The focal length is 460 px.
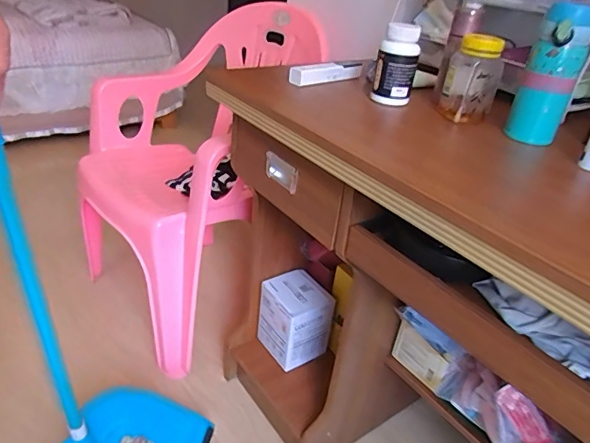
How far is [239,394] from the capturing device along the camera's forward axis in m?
1.112

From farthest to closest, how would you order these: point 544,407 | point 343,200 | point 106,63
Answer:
1. point 106,63
2. point 343,200
3. point 544,407

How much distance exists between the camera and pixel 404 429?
3.469 ft

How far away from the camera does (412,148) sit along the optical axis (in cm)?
58.0

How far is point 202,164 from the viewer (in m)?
0.951

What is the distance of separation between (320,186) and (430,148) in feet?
0.513

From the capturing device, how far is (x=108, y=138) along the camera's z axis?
4.063ft

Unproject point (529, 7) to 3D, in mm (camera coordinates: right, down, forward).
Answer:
(397, -363, 794)

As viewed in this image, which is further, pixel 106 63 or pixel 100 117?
pixel 106 63

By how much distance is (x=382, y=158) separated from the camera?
21.51 inches

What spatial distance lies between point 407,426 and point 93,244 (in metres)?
0.995

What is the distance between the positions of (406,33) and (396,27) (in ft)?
0.057

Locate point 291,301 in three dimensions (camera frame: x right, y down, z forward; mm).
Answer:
(-7, 170, 993)

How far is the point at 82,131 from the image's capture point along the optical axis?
218.2cm

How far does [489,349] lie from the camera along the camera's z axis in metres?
0.493

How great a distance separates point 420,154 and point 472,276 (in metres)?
0.161

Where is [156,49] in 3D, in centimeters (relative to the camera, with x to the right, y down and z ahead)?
(-69.0, -85.6, 230.7)

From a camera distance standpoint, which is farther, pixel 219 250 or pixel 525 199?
pixel 219 250

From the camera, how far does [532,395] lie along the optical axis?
0.469 m

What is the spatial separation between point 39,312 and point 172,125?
2023 mm

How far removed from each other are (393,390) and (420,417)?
0.127m

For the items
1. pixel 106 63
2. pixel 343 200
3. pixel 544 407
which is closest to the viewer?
pixel 544 407

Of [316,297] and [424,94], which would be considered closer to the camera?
[424,94]
